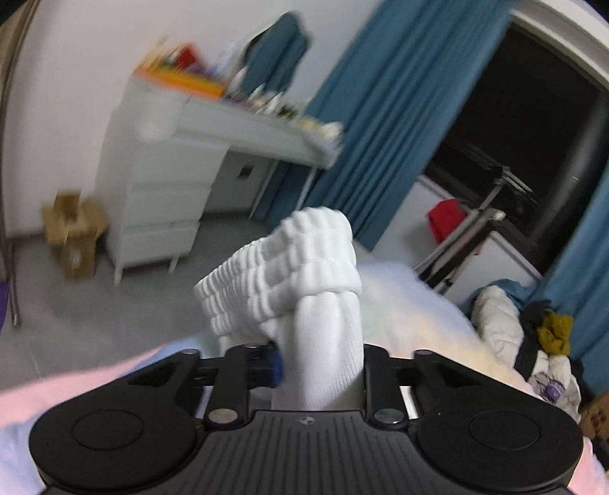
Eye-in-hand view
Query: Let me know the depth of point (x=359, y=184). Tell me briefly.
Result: The distance between the lens and point (x=359, y=184) is 1.77 m.
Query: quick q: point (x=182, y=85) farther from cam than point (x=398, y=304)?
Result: Yes
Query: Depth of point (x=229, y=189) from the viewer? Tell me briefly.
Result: From where the picture was taken, point (x=229, y=189) is about 1.80 m away.
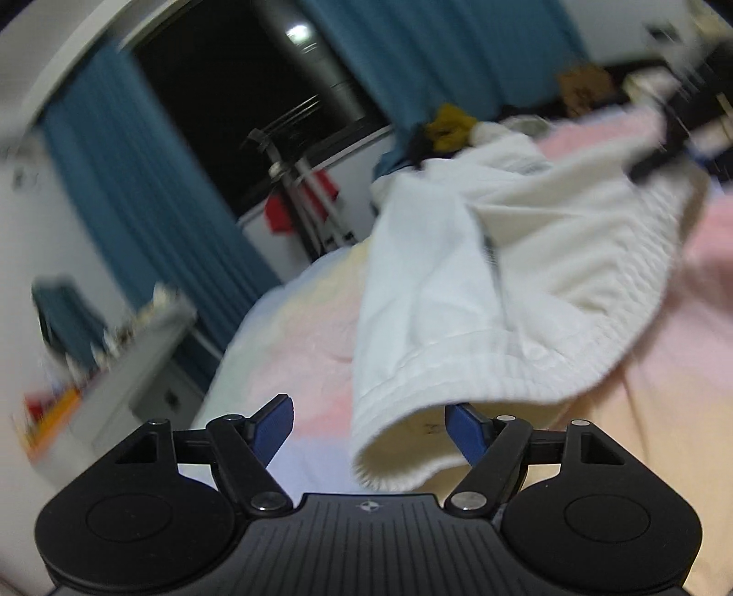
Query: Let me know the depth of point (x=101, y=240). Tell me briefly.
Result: The distance between the lens and point (x=101, y=240) is 1.66 m.
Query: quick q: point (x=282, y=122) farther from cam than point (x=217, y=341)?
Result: No
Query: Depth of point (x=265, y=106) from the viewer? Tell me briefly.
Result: From where the picture was taken, point (x=265, y=106) is about 1.62 m away.
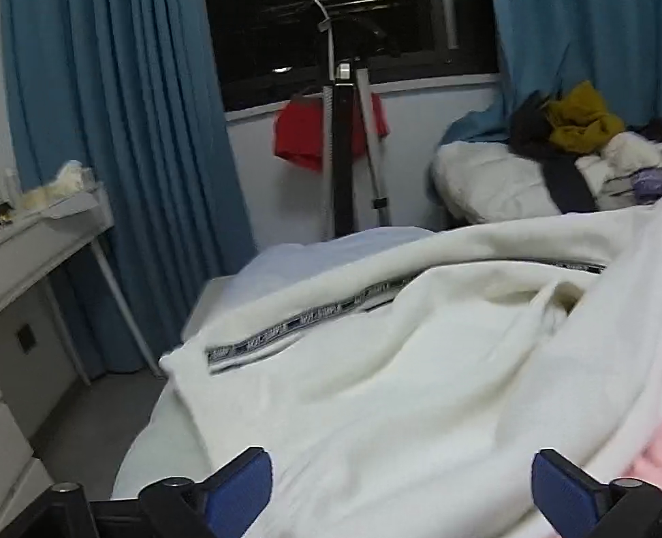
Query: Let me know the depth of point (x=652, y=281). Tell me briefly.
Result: The distance between the lens and point (x=652, y=281) is 0.38 m.
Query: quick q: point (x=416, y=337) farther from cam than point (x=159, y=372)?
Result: No
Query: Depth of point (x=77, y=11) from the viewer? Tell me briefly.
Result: From where the picture was taken, point (x=77, y=11) is about 1.62 m away.
